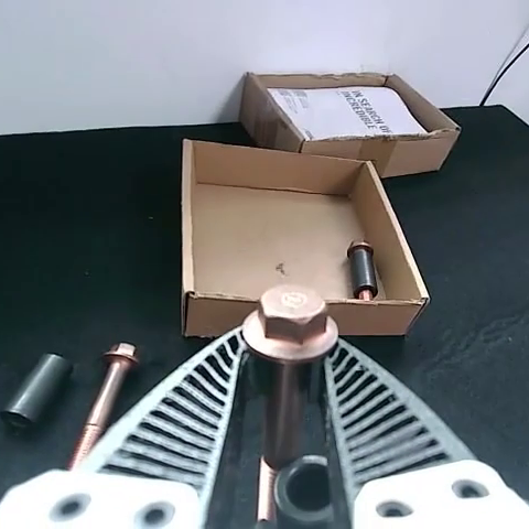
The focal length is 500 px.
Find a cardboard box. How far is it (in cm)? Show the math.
Pixel: (396, 154)
Edges: (243, 89), (454, 142)
Size in the image = sqrt((454 - 243)**2 + (142 - 89)**2) = 218 px
Actual size ~ 23.5 cm
Depth = focal length * actual size / size in the image = 500 * 23.5 / 218 = 53.9 cm
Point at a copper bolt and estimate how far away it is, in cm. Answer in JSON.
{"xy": [121, 357], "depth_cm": 28.8}
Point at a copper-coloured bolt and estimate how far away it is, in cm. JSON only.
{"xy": [290, 331], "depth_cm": 10.9}
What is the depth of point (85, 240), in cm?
35.0
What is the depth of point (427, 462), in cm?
8.1
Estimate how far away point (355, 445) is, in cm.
8.5
